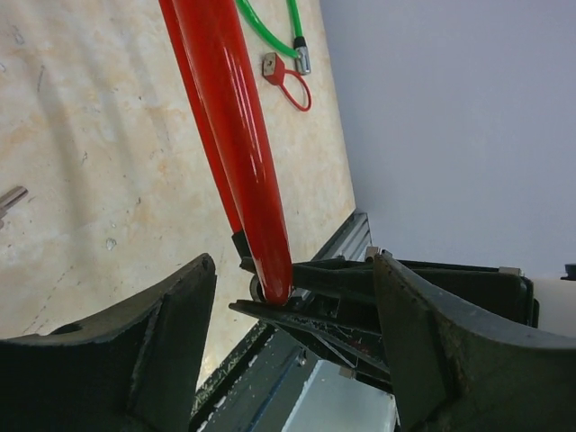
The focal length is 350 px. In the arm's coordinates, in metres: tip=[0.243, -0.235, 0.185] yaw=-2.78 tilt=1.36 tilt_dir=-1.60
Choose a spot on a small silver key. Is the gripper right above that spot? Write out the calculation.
Small silver key: at (19, 193)
Where the gripper would land: (70, 278)
Error right in the picture ≈ -0.041 m
Error up in the picture ≈ 0.048 m
Picture right, in the arm's axes = (cos(yaw), sin(yaw)) = (cos(-2.78), sin(-2.78)) = (-0.935, -0.354)
Picture up, in the arm's axes = (-sin(yaw), cos(yaw)) = (0.354, -0.935)
Move = error right · picture right + error up · picture up = -0.041 · (-0.935, -0.354) + 0.048 · (0.354, -0.935) = (0.055, -0.030) m
Target = tip + move = (0.243, -0.235) + (0.055, -0.030) = (0.298, -0.265) m
Length of the move = √(0.055² + (-0.030)²) = 0.063 m
Lined up (within 0.02 m)? 0.063 ≥ 0.02, so no
